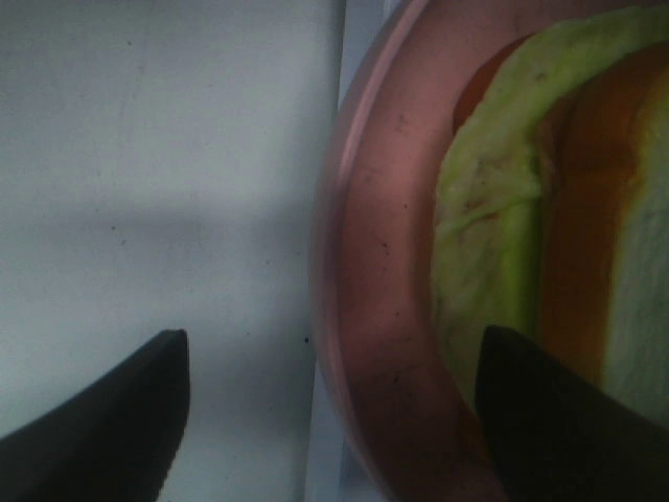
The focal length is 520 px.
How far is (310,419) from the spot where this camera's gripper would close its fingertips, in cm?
12.0

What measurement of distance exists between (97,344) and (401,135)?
0.430 feet

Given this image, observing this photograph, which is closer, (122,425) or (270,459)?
(122,425)

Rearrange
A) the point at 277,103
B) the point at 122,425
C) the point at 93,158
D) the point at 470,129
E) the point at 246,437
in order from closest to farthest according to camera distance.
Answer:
1. the point at 122,425
2. the point at 470,129
3. the point at 93,158
4. the point at 277,103
5. the point at 246,437

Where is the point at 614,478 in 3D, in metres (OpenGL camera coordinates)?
(0.037, -0.033, -0.070)

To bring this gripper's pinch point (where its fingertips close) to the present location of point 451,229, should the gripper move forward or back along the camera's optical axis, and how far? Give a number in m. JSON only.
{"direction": "forward", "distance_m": 0.034}

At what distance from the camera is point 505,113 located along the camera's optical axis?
0.499 feet

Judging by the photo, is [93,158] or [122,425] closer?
[122,425]

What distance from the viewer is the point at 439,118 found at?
155 mm

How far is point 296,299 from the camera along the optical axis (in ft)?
0.719

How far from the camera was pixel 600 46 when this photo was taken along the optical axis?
0.502ft

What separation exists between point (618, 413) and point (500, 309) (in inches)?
2.85

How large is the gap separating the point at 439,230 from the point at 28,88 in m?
0.136

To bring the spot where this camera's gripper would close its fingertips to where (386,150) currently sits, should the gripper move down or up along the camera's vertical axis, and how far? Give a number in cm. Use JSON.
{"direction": "up", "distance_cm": 5.4}

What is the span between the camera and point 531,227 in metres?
0.152

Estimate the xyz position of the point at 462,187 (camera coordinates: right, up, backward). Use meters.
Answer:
(0.038, 0.013, -0.153)

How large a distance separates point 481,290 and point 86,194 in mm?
133

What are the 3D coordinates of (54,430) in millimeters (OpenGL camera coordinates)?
(-40, -29, -76)

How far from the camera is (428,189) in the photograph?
0.156 metres

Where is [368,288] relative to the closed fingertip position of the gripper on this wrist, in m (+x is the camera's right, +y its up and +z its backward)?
(0.010, 0.014, -0.031)

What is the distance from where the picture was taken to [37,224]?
17.5 centimetres

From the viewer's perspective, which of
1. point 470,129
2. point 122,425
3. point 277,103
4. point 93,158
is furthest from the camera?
point 277,103

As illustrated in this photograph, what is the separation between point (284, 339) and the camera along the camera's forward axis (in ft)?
0.723

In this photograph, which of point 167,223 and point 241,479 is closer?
point 167,223

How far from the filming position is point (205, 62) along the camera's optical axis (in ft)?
0.610

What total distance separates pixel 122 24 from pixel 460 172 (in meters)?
0.120
